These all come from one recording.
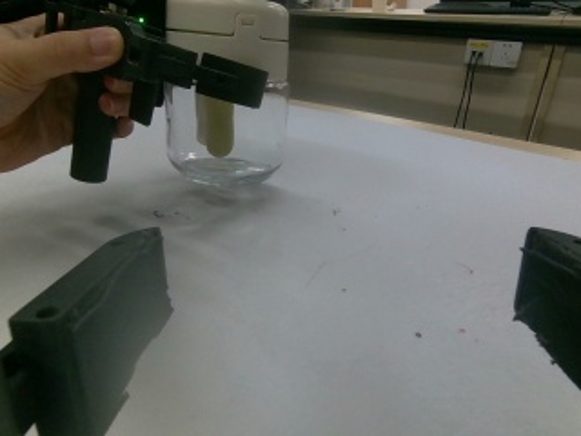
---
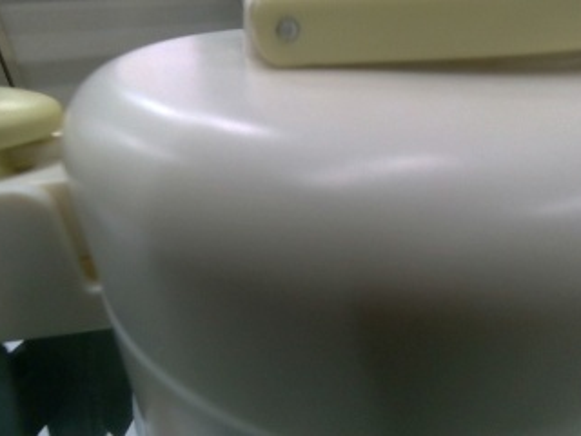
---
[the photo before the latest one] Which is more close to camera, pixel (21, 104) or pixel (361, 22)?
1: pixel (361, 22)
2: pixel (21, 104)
2: pixel (21, 104)

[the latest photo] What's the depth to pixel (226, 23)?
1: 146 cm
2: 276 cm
1: 146 cm

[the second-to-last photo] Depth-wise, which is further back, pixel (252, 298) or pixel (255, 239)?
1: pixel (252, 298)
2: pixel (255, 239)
2: pixel (255, 239)

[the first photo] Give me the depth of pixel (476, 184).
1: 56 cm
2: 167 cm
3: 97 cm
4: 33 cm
4: 33 cm

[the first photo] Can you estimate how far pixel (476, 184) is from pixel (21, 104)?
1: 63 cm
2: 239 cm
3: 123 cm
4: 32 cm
4: 32 cm

